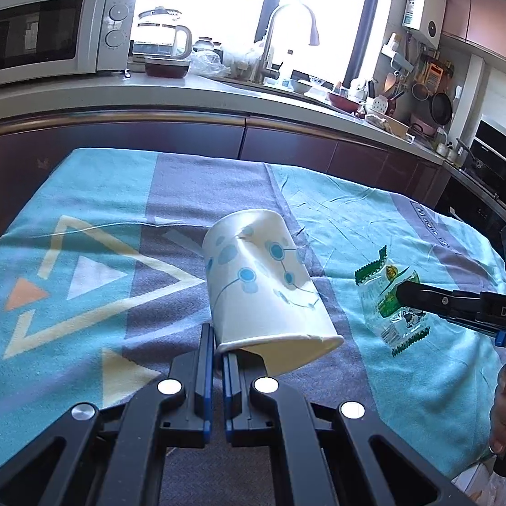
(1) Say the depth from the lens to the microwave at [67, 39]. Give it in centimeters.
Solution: 43.0
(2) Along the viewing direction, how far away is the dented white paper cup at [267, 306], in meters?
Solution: 0.110
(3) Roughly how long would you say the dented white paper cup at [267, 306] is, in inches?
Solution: 3.3
